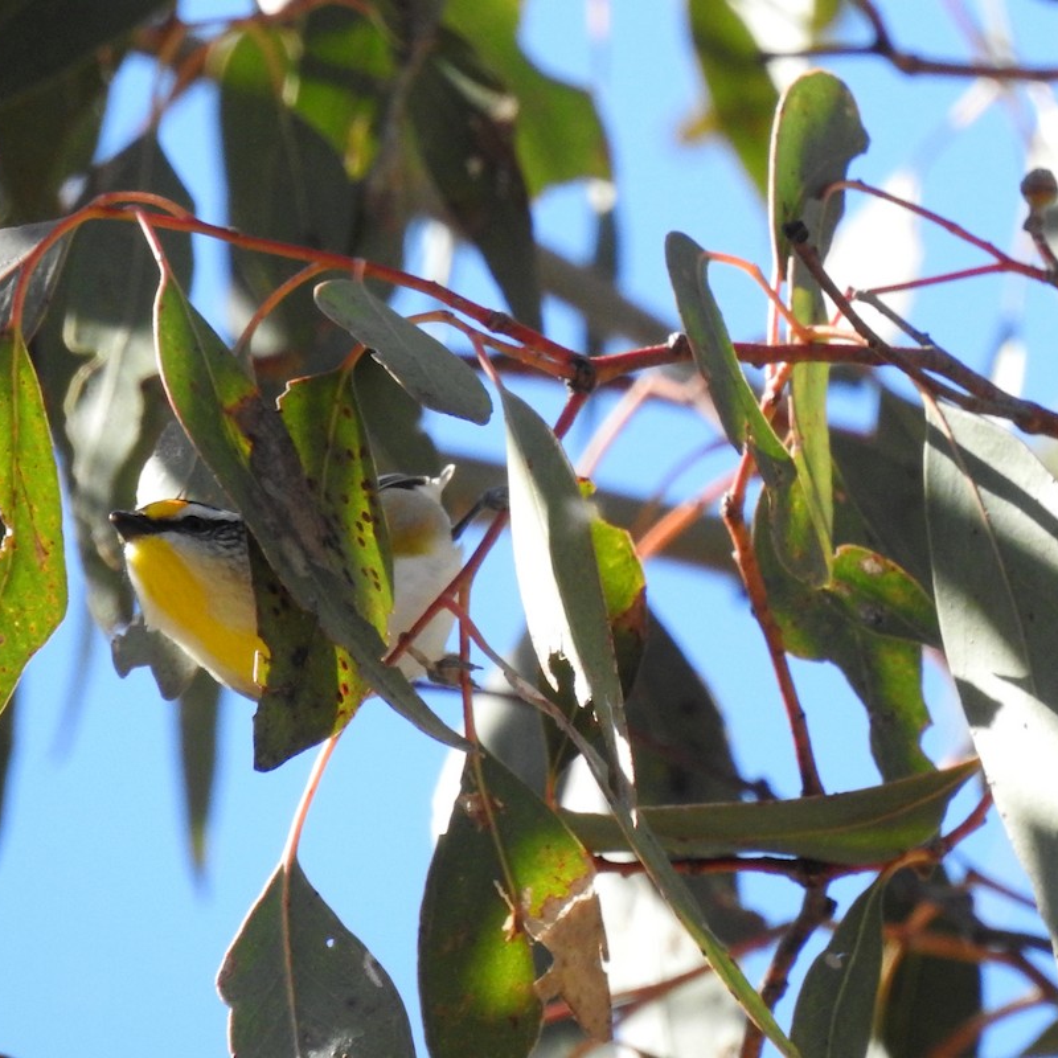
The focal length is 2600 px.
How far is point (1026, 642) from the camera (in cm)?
49.2
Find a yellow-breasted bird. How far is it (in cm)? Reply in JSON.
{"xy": [221, 586], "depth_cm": 58.6}
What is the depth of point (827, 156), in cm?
52.0
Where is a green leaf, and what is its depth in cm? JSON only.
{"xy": [593, 661], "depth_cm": 42.3}
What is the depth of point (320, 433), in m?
0.474
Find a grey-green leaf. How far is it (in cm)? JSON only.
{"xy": [1029, 671], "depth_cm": 48.6}
